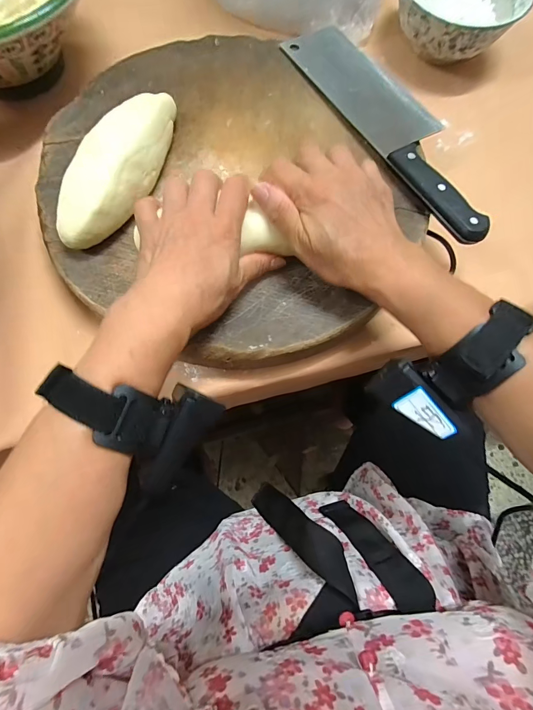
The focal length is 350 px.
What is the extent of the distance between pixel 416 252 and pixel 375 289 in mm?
39

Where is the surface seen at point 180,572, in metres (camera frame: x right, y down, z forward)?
(-0.080, 0.203, 0.327)

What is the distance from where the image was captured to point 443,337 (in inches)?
9.15

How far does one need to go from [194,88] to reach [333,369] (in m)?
0.314

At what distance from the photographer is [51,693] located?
14.1cm

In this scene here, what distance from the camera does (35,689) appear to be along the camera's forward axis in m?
0.135

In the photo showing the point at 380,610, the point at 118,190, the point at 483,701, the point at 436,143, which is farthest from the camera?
the point at 436,143

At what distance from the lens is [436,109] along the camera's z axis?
41.6 cm

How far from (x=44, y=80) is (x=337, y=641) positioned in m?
0.594

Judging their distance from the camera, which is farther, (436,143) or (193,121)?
(436,143)

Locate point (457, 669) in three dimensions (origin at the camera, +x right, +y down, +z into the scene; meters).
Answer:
(0.094, 0.154, 0.172)

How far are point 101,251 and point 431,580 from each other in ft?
1.230

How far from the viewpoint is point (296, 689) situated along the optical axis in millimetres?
171

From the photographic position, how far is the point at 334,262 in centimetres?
25.2

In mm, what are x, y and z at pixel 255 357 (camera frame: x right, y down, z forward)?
(-9, 2, 282)

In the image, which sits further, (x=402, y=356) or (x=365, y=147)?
(x=365, y=147)

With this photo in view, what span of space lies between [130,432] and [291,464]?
2.703 ft

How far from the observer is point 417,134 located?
346 millimetres

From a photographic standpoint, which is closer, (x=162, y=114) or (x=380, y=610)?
(x=380, y=610)

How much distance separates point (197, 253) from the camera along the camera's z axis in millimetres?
238

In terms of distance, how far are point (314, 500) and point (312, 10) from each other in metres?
0.554

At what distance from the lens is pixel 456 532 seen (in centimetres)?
37.3

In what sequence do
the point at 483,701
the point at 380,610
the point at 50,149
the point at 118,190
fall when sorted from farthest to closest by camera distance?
the point at 50,149 > the point at 118,190 > the point at 380,610 > the point at 483,701
